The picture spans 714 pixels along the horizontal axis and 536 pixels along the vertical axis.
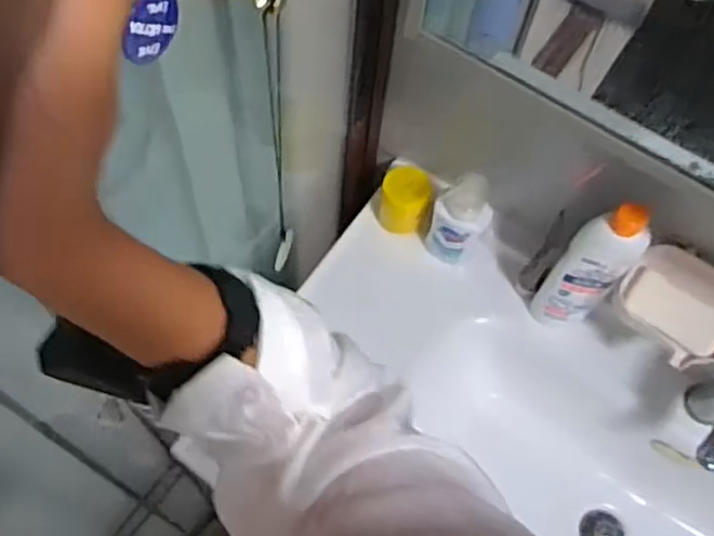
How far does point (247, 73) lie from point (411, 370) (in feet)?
1.705

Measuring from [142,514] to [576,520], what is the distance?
23.90 inches

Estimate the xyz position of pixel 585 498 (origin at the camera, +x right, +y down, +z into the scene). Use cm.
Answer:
(30.9, 31.3, 98.2)

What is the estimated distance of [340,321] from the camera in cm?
97.2

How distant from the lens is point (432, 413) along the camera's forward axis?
3.303ft

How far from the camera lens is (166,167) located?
58.9cm

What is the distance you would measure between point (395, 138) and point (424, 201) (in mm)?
151

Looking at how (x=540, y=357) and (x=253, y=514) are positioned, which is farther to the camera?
(x=540, y=357)

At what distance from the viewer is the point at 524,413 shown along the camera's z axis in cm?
98.3

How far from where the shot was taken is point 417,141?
1014 mm

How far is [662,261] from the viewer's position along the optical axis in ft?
2.662

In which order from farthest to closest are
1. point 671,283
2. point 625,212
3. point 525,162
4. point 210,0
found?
point 525,162, point 671,283, point 625,212, point 210,0

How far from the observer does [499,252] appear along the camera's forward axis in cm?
97.3

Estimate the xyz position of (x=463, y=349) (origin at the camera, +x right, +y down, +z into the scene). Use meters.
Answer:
(0.143, 0.110, 0.979)

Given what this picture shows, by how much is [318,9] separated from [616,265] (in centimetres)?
40.2

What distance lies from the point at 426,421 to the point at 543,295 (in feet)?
0.821

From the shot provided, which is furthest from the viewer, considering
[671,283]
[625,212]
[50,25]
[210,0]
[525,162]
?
[525,162]

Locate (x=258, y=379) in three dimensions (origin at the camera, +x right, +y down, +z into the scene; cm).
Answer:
(-4.7, 5.2, 33.4)

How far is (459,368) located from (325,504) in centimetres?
65.8

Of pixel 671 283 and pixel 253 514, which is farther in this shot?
pixel 671 283

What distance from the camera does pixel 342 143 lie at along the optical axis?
0.900m

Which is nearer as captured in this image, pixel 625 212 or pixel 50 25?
pixel 50 25

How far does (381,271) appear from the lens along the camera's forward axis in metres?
0.959
